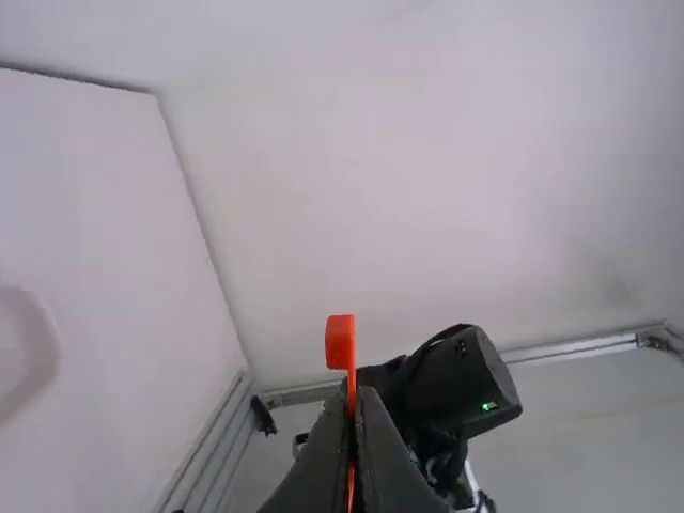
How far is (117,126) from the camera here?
2.516 feet

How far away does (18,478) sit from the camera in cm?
46.2

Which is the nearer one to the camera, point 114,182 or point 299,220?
point 114,182

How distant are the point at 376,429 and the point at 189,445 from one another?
0.83 metres

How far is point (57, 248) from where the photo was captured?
57.7 cm

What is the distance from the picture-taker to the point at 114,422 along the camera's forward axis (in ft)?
2.00

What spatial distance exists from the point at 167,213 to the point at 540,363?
91.9 cm

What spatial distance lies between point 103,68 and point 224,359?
635 mm

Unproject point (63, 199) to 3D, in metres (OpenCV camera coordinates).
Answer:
(-0.422, -0.090, 0.606)

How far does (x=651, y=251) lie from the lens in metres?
0.91

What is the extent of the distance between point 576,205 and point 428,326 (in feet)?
1.40

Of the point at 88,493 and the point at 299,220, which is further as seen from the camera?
the point at 299,220

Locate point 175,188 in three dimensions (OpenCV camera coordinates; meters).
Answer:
(-0.391, -0.160, 0.925)

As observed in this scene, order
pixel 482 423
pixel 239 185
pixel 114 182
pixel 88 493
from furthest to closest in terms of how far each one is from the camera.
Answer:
pixel 239 185, pixel 114 182, pixel 88 493, pixel 482 423

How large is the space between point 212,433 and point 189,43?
726 mm

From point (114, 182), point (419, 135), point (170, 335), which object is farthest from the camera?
point (419, 135)

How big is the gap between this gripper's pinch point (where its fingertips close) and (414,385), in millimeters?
189

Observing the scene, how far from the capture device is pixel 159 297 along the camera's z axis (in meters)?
0.78

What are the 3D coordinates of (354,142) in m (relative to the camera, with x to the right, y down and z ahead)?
(0.006, -0.257, 0.912)

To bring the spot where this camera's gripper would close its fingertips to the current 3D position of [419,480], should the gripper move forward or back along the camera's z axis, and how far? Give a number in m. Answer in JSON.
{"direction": "back", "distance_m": 0.036}

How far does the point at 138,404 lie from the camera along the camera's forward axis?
66.7cm

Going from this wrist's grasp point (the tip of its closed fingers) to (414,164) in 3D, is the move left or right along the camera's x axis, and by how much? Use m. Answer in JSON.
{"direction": "right", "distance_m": 0.136}

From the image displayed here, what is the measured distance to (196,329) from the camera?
88.7 cm

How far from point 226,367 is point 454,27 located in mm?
885

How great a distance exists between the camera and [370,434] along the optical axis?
0.233ft

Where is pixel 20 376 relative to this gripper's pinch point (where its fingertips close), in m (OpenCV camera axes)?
(-0.387, 0.101, 0.388)

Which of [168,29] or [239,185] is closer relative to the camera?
[168,29]
